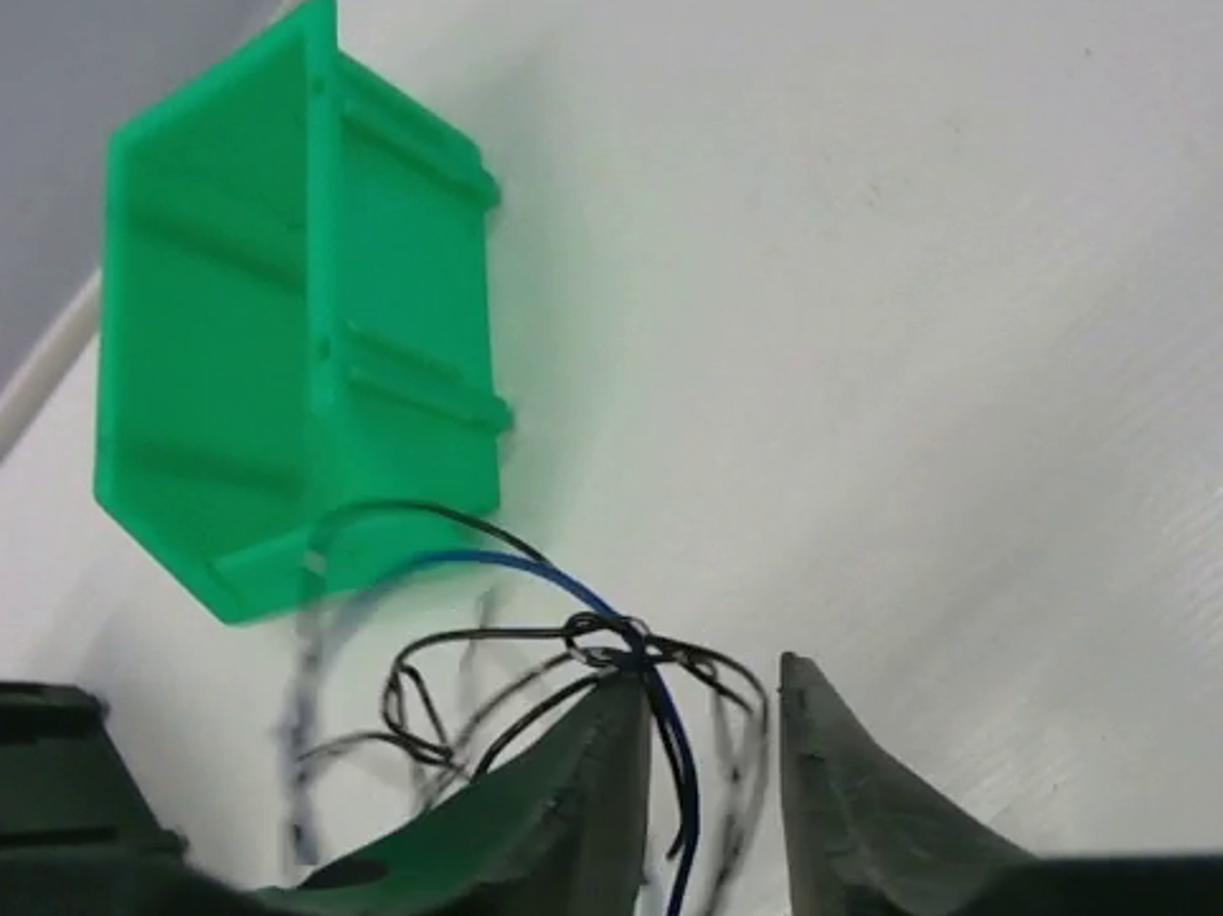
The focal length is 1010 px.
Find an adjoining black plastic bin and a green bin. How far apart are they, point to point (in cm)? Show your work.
Adjoining black plastic bin: pixel (29, 777), depth ≈ 39.0 cm
Green bin: pixel (290, 404), depth ≈ 39.5 cm
Gap across the image ≈ 17.9 cm
Depth gap = 39.5 - 39.0 = 0.5 cm
Straight-line distance = √(gap across the image² + depth gap²) = √(17.9² + 0.5²) = 17.9 cm
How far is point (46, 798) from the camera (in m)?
0.39
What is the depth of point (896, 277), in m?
0.28
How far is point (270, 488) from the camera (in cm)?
38.0
